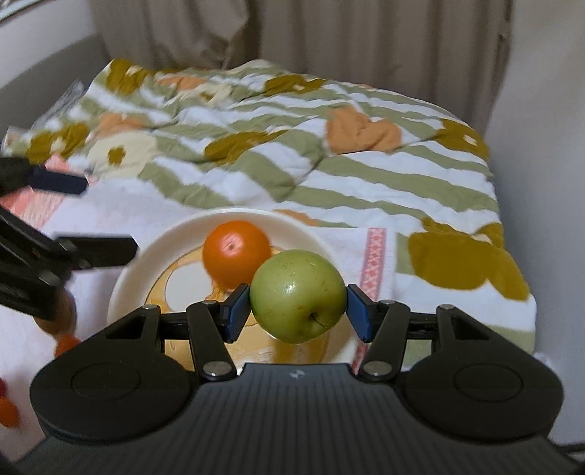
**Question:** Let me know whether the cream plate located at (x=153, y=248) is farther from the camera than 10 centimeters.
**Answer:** yes

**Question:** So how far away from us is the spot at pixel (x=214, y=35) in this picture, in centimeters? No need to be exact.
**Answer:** ~99 centimeters

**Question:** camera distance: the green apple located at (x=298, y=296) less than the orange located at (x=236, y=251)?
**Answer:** yes

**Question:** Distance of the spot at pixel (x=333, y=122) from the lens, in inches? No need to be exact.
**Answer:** ~27 inches

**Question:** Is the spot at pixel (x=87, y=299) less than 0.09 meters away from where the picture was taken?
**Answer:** no

